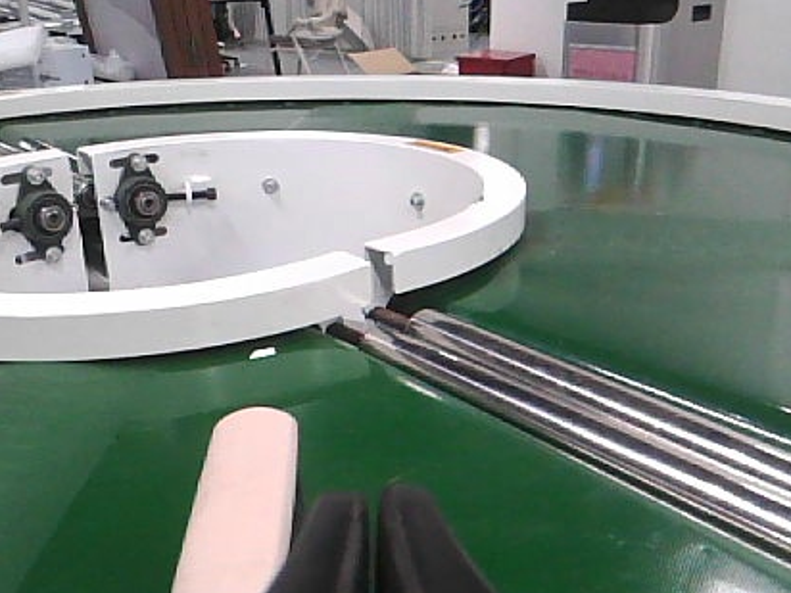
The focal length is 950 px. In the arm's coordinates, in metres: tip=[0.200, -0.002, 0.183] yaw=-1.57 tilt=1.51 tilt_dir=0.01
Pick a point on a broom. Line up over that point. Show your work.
Broom: pixel (235, 547)
Spot straight below the gripper: below the image
Gap right in the image ≈ -0.047 m
Gap up in the image ≈ 0.168 m
Image right, in the arm's axes = (cos(yaw), sin(yaw)) = (cos(-1.57), sin(-1.57)) = (0.001, -1.000)
Image up, in the arm's axes = (-sin(yaw), cos(yaw)) = (1.000, 0.001)
Move = gap right × image right + gap up × image up = -0.047 × (0.001, -1.000) + 0.168 × (1.000, 0.001) = (0.168, 0.047) m
Target = tip + move = (0.200, -0.002) + (0.168, 0.047) = (0.368, 0.045) m
Distance to move = √(0.168² + 0.047²) = 0.174 m
Already lined up (within 0.02 m)? 0.174 ≥ 0.02, so no
